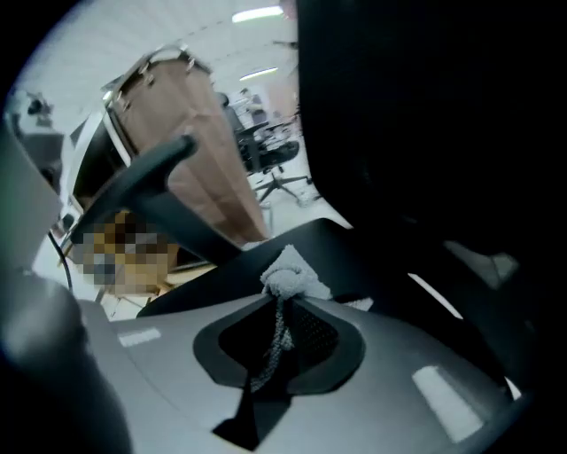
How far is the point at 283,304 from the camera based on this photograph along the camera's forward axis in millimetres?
101

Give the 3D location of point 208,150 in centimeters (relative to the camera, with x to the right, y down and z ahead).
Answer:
(-27.2, -27.6, 40.4)

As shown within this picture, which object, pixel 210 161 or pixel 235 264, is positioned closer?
pixel 235 264

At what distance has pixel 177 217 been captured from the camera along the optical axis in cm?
16.5

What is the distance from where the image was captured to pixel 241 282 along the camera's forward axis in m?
0.193

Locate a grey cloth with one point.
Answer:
(292,277)

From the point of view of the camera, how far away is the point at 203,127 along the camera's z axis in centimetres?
35.8

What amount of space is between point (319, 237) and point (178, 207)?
219 mm

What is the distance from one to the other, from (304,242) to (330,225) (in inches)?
2.17

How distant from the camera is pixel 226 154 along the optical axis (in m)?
0.477

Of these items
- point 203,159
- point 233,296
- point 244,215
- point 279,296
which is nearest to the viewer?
point 279,296

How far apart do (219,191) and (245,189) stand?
0.147m

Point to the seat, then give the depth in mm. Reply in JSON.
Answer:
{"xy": [310, 243], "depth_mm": 212}

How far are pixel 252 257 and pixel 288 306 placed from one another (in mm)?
129

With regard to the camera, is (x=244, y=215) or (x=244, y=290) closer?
(x=244, y=290)

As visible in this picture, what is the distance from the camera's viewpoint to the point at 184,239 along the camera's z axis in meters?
0.183

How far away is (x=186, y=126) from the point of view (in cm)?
32.2

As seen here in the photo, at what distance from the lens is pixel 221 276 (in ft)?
0.665

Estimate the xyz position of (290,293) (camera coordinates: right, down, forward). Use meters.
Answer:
(0.004, 0.053, 0.101)
